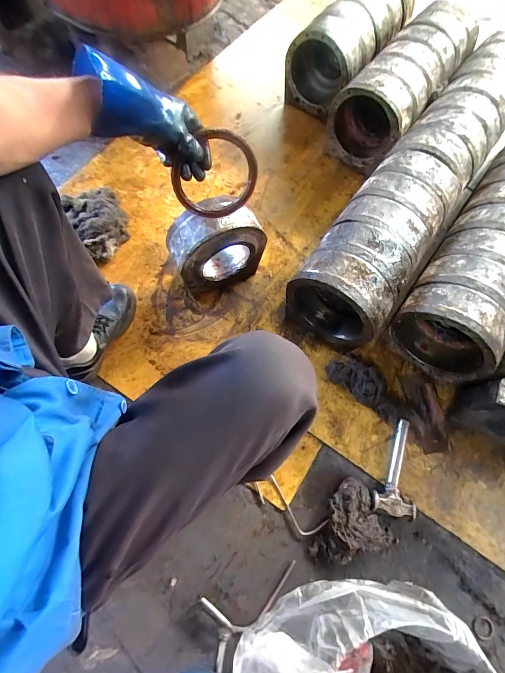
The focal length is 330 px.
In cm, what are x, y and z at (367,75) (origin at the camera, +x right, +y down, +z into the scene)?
(28.9, -65.6, 82.2)

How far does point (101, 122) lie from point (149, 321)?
48.2 cm

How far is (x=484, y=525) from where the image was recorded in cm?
72.5

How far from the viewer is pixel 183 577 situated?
26.19 inches

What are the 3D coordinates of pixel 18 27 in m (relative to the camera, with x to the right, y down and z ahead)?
(-0.668, -0.880, 0.931)

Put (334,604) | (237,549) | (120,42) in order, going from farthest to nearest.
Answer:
(120,42)
(237,549)
(334,604)

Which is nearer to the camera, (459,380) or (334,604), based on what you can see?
(334,604)

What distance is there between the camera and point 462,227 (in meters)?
0.773

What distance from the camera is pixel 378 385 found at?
0.776 m

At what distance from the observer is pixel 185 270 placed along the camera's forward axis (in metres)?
0.712

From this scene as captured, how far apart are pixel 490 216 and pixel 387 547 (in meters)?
0.770

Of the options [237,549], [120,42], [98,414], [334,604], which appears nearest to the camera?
[98,414]

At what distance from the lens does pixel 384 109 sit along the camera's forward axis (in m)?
0.845

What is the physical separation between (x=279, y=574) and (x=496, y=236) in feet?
2.813

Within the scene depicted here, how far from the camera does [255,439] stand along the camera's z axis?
32.7 cm

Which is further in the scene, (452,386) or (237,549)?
(452,386)

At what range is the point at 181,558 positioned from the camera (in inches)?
26.66

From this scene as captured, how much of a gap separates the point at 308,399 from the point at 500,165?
2.987ft

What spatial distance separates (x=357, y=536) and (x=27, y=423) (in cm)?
64.8

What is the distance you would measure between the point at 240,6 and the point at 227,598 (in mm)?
1405

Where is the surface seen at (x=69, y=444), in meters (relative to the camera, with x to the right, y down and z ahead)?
(-0.201, 0.119, 0.359)

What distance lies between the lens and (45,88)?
36.9 cm

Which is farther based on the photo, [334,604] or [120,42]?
[120,42]
